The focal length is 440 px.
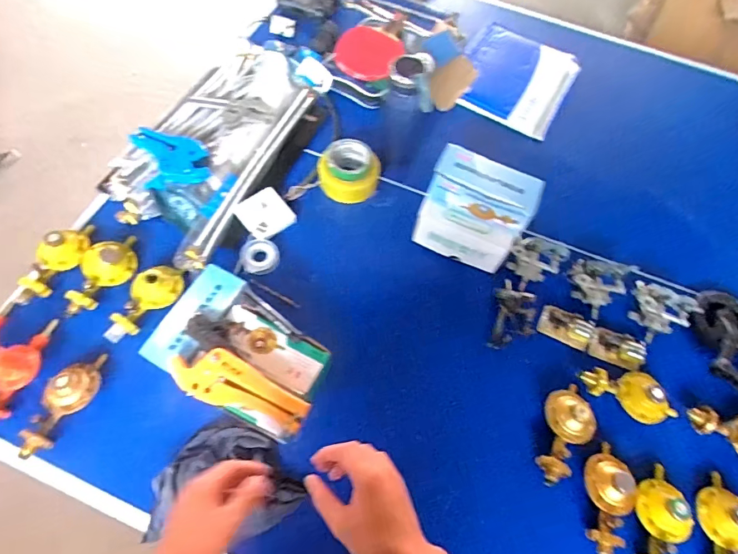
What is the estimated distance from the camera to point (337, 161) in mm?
898

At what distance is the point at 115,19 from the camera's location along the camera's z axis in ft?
6.602

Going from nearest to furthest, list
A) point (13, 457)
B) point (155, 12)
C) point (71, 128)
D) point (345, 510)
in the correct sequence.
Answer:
point (345, 510) < point (13, 457) < point (71, 128) < point (155, 12)

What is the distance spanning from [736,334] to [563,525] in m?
0.478

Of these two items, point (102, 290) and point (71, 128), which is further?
point (71, 128)

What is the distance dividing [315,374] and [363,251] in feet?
0.965

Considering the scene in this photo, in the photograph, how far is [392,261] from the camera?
2.871ft

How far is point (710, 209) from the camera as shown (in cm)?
106.8

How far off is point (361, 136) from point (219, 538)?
85.8 centimetres

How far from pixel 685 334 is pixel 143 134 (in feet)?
3.563

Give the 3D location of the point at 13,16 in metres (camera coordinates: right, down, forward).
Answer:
(-1.523, -1.114, 1.873)

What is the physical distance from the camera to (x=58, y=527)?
1303 mm

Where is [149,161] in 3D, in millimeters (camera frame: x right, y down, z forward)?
(-429, -226, 855)

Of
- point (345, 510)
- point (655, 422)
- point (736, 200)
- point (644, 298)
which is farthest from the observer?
point (736, 200)

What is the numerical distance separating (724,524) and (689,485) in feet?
0.197

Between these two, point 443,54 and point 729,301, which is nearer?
point 729,301

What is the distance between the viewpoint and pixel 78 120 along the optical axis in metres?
1.818

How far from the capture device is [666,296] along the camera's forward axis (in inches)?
32.35

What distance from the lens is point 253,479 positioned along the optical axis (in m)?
0.502

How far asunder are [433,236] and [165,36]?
6.248 ft

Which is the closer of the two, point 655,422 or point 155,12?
point 655,422

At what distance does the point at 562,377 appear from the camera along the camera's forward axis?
754 millimetres

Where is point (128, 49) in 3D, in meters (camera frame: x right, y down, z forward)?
(-1.079, -1.019, 1.965)
